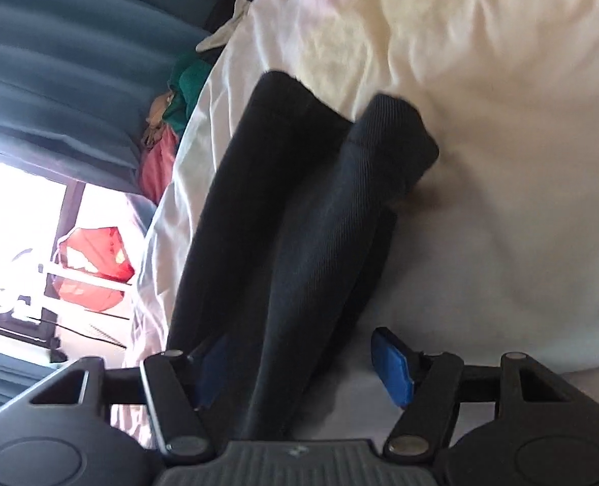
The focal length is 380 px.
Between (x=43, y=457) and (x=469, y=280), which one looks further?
(x=469, y=280)

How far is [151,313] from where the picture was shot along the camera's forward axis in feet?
1.547

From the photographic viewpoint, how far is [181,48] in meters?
1.313

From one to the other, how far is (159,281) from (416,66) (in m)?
0.386

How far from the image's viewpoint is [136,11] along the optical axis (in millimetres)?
1170

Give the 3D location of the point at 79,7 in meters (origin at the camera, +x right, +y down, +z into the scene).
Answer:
(-0.864, -0.929, 1.086)

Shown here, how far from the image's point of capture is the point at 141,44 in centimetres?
125.3

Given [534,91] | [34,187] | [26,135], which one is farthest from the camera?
[34,187]

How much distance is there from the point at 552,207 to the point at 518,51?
0.088m

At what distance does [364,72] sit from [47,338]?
189.1 cm

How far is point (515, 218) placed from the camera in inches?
5.01

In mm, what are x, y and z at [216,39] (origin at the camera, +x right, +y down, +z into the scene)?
(-258, -631, 1034)

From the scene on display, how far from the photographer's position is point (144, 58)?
1275 millimetres

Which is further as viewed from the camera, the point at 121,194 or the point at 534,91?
the point at 121,194

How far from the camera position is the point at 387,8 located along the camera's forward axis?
0.801 feet

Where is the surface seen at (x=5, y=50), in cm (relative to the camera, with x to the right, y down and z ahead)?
(-114.9, -75.9, 99.5)

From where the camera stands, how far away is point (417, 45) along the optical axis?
0.211 meters

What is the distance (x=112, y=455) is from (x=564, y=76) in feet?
0.629

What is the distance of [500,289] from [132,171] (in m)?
1.331

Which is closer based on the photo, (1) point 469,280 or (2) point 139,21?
(1) point 469,280

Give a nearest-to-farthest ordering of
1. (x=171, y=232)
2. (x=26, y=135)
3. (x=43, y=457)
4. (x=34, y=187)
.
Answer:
(x=43, y=457) < (x=171, y=232) < (x=26, y=135) < (x=34, y=187)

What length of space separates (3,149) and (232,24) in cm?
93.9

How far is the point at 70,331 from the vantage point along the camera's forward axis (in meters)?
1.512
